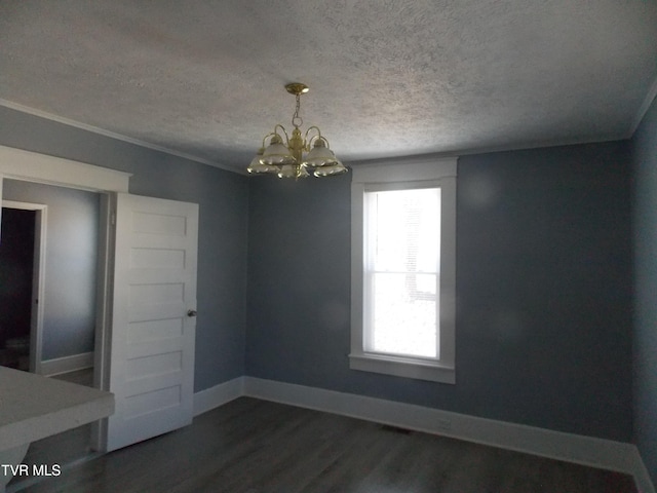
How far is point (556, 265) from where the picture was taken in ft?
11.4

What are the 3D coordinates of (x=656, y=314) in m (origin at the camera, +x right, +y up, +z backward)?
(1.86, -0.39, -2.41)

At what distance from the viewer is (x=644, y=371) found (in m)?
2.76

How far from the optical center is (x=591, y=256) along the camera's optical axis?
11.0 ft

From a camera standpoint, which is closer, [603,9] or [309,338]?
[603,9]

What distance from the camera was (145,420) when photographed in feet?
11.7

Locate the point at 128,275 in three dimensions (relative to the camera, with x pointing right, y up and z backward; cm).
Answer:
(-163, -24, -346)

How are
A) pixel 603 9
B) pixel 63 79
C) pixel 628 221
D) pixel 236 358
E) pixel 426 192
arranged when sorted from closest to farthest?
pixel 603 9 → pixel 63 79 → pixel 628 221 → pixel 426 192 → pixel 236 358

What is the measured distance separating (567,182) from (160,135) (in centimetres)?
333

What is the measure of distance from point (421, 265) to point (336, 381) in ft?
4.87

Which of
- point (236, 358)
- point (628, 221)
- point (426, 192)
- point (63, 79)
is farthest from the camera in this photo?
point (236, 358)

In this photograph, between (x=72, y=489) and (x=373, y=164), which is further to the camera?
(x=373, y=164)

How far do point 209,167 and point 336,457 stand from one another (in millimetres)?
2990

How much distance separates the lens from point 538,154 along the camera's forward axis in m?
3.56

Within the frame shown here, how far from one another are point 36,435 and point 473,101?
2.64 metres

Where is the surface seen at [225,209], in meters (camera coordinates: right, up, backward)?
(-1.12, 0.41, -4.61)

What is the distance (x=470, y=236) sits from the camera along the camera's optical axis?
3.80 meters

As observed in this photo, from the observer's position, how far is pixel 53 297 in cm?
554

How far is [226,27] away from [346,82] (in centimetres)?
76

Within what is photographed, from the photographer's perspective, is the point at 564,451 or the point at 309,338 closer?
the point at 564,451

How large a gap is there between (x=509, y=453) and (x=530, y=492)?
605 millimetres

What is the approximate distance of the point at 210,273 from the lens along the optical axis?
14.5 ft

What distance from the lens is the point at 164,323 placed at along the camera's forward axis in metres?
3.75
